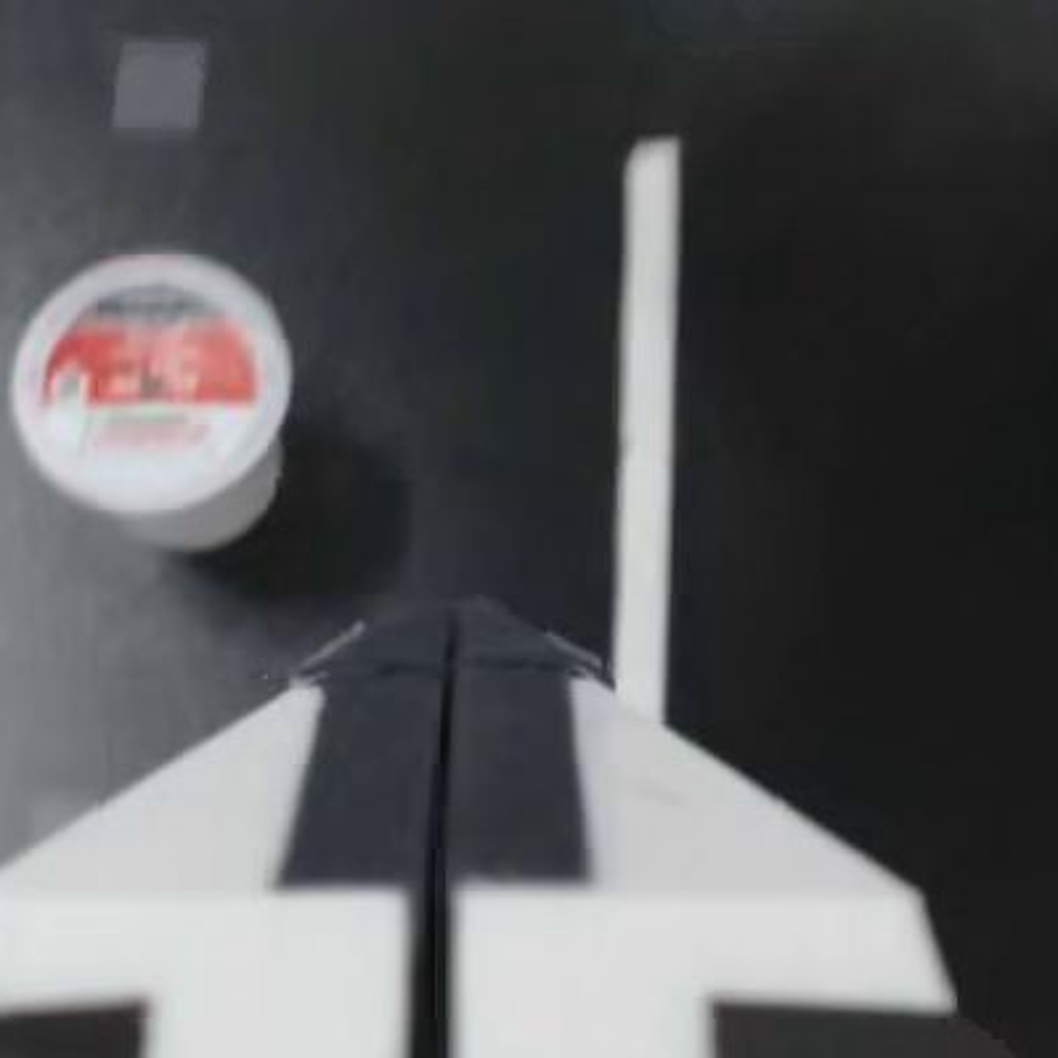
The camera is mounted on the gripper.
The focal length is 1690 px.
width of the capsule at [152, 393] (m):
0.051
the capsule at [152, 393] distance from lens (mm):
306
